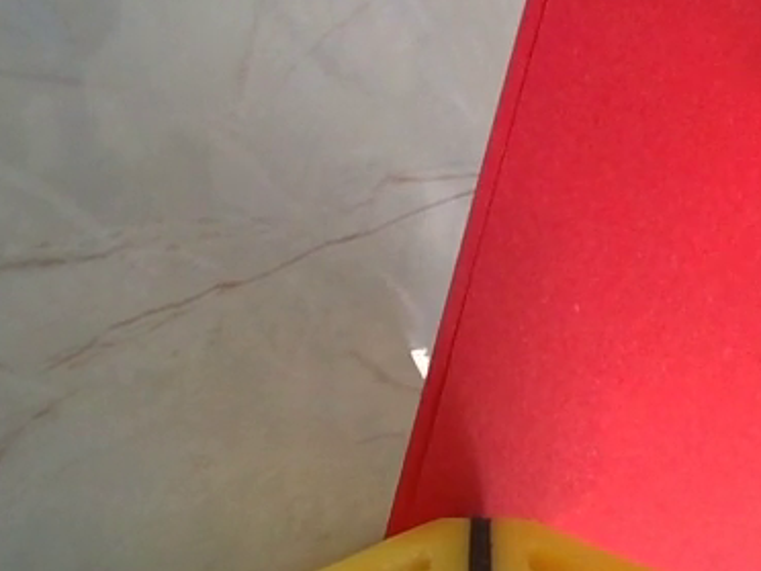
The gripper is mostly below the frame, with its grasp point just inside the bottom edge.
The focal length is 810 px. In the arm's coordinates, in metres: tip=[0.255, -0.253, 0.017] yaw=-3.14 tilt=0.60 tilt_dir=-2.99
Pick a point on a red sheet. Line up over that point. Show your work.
Red sheet: pixel (700, 291)
Where the gripper would land: (471, 553)
Offset right in the picture ~ 0.033 m
Offset up in the picture ~ 0.026 m
Picture right, in the arm's axes = (cos(yaw), sin(yaw)) = (cos(-3.14), sin(-3.14)) = (-1.000, -0.002)
Picture up, in the arm's axes = (-sin(yaw), cos(yaw)) = (0.002, -1.000)
Move = offset right * picture right + offset up * picture up = 0.033 * (-1.000, -0.002) + 0.026 * (0.002, -1.000) = (-0.033, -0.026) m
New position = tip + move = (0.255, -0.253) + (-0.033, -0.026) = (0.222, -0.279) m
Length of the move = sqrt((-0.033)**2 + (-0.026)**2) = 0.042 m
Lined up before the move (within 0.02 m)? 0.042 >= 0.02, so no
